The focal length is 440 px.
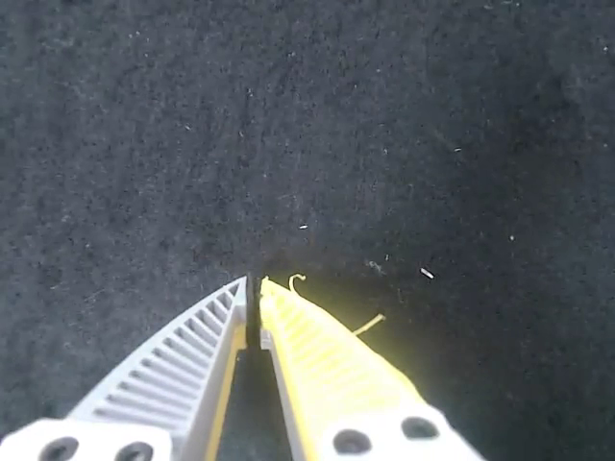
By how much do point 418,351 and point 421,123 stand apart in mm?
71

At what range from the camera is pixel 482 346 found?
5.27 inches

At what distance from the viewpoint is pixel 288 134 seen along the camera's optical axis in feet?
0.445

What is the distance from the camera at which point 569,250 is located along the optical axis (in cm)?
13.6

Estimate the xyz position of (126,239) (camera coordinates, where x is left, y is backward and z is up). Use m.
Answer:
(0.051, -0.132, -0.005)

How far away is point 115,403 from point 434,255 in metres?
0.096

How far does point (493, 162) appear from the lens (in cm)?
13.7

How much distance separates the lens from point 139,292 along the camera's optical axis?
132mm

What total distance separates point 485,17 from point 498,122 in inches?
1.33

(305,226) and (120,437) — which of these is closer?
(120,437)

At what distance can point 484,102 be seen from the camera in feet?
0.453

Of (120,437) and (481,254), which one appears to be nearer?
(120,437)

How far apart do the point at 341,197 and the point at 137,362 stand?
0.075 meters

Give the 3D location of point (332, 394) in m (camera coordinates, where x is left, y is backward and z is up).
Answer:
(-0.007, -0.083, -0.032)

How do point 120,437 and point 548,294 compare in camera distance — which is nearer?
point 120,437

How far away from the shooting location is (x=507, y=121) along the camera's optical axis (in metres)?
0.138

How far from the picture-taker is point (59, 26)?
135mm

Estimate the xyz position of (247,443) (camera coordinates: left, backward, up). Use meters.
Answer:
(0.014, -0.130, -0.065)

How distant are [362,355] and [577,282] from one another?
0.085 metres

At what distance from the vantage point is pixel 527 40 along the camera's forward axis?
140 millimetres

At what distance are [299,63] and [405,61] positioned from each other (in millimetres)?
33
